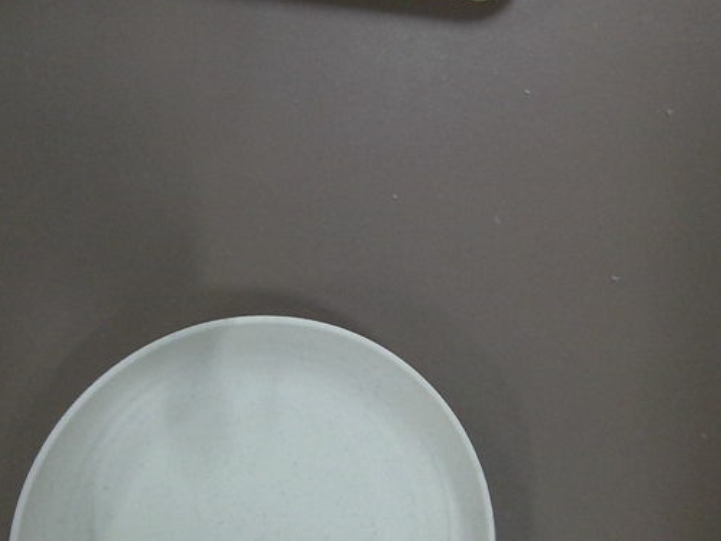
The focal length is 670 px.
Determine whether the surface at [16, 360] or the surface at [554, 219] is closer to the camera.
a) the surface at [16, 360]
b) the surface at [554, 219]
a
How far off is the surface at [177, 436] from whoever took this picture?
a) 62 cm
b) 29 cm
b
Quick one: depth of the surface at [88, 499]?
a) 41 cm
b) 27 cm
c) 61 cm
b
Give the depth of the surface at [613, 190] relative to the camera.
a) 62 cm
b) 112 cm
c) 204 cm
d) 34 cm
d
Estimate the camera's range to the surface at [284, 217].
a) 31 cm
b) 62 cm
c) 22 cm
d) 44 cm
a
Please tell me the depth of the surface at [415, 331] as seen from the camera.
a) 7 cm
b) 15 cm
c) 31 cm
d) 3 cm
c
